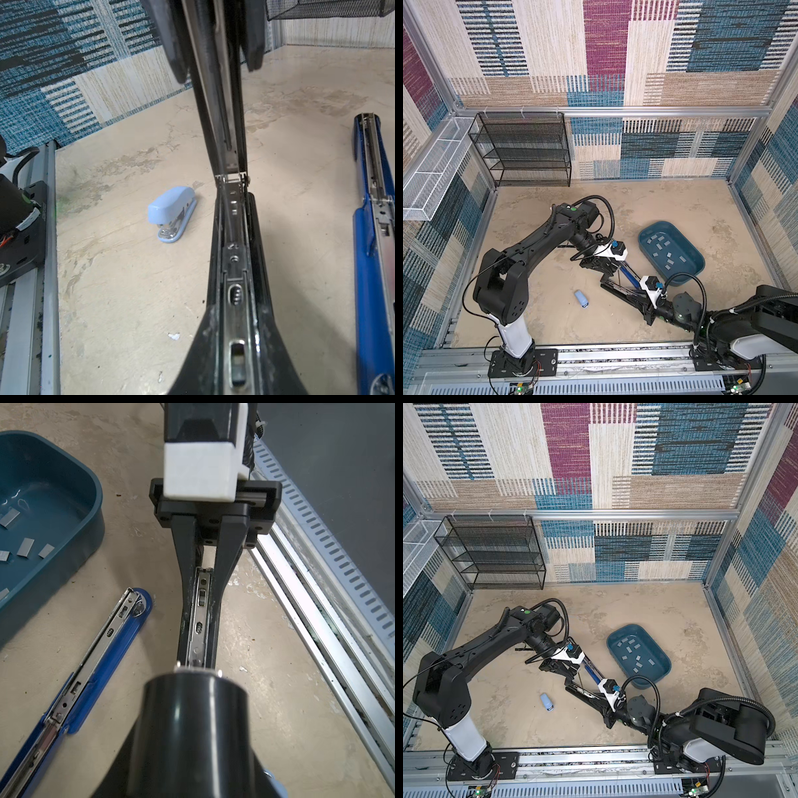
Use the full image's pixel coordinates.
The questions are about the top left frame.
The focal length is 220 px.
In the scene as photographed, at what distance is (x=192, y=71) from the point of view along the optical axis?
89mm

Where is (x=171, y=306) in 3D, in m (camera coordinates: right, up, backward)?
(-0.020, -0.085, -0.194)

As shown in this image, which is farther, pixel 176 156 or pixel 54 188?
pixel 54 188

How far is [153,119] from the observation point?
1.705ft

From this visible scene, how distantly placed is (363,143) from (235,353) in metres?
0.241

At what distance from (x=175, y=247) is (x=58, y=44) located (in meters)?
0.543

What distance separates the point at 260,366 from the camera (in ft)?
0.198

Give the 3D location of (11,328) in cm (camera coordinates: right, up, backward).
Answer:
(-16.7, -11.4, -24.1)

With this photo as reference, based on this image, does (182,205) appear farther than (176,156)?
No

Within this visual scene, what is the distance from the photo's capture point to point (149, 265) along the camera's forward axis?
0.765ft

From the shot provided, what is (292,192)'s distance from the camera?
232 millimetres

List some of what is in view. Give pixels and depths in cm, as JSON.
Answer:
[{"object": "small light-blue stapler", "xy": [172, 211], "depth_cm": 23.2}, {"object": "blue long stapler", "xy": [382, 239], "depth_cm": 13.8}]

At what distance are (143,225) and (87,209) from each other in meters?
0.111

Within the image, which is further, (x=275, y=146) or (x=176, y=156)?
(x=176, y=156)

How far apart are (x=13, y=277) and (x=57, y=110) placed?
432 mm

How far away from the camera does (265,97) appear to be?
1.411 ft

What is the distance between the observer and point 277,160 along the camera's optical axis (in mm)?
279

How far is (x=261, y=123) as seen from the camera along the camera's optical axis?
0.362 m
